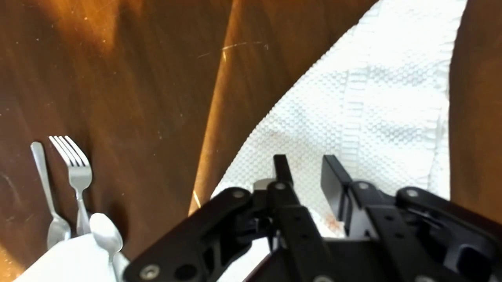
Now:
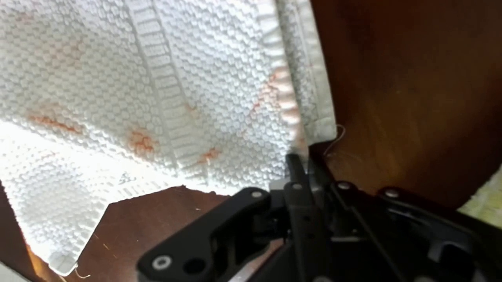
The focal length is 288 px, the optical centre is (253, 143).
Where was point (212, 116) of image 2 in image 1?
hidden
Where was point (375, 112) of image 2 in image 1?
hidden
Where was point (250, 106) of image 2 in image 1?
hidden
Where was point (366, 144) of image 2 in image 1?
hidden
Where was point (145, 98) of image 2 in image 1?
hidden
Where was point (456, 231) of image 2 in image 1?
on the gripper
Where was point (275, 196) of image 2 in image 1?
on the gripper
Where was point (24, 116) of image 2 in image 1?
hidden
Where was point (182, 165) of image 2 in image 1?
hidden
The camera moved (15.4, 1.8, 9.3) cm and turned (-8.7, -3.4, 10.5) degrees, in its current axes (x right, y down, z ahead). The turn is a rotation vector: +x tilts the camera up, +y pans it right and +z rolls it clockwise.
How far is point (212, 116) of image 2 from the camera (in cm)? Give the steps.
Same point in image 1: hidden, so can't triangulate
Depth ≈ 16.4 cm
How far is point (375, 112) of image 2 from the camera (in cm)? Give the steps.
Same point in image 1: hidden, so can't triangulate
Depth ≈ 15.6 cm
